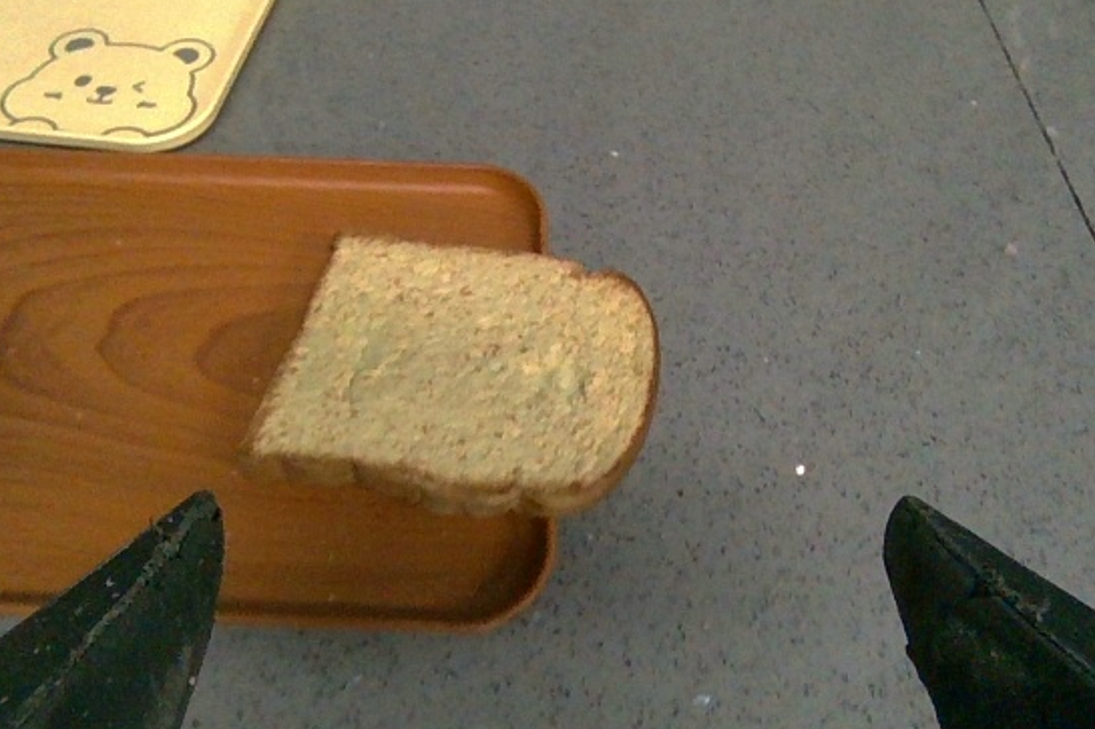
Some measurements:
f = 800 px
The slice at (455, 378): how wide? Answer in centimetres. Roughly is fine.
14cm
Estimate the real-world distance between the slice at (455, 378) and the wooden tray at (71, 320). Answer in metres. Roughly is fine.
0.17m
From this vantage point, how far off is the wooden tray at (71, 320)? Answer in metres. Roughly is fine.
0.34m
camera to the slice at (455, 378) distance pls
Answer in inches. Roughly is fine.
12in
